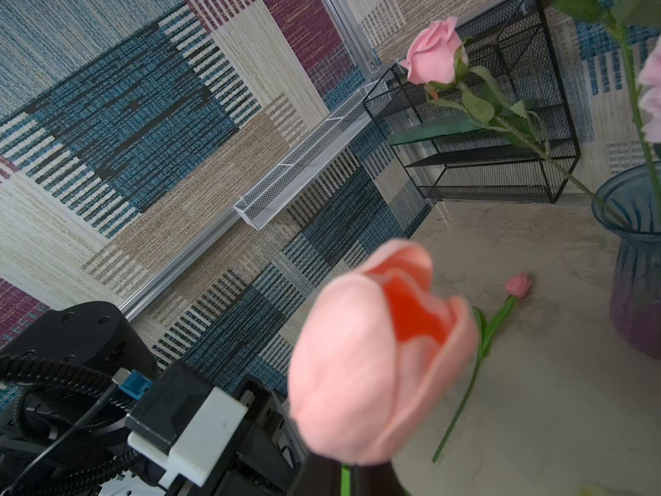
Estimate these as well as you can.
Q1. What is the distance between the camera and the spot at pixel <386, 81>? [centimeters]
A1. approximately 65.6cm

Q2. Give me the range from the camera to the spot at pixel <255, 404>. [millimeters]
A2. approximately 223mm

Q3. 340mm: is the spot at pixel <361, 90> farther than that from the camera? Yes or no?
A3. yes

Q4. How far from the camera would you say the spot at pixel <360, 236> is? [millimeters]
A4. approximately 816mm

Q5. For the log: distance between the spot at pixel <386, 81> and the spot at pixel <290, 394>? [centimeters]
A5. approximately 72.2cm

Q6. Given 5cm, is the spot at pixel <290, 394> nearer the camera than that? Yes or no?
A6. no

